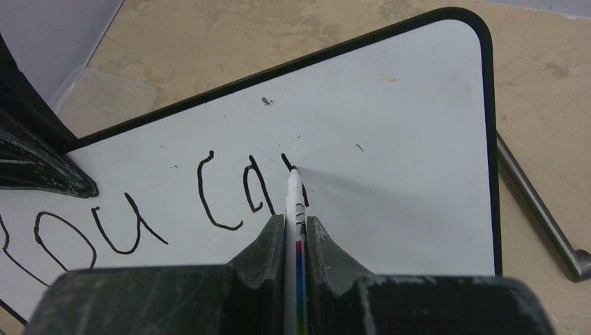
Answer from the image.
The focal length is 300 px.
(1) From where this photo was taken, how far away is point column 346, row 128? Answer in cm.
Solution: That's 17.9 centimeters.
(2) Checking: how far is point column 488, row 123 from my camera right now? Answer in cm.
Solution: Roughly 17.3 centimeters from the viewpoint.
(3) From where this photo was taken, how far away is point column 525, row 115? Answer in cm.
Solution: Approximately 33.2 centimeters.
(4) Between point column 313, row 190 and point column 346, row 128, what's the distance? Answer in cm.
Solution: They're about 4.7 centimeters apart.
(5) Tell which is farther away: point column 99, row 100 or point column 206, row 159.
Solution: Point column 99, row 100 is further away.
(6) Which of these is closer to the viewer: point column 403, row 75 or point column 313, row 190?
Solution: point column 403, row 75
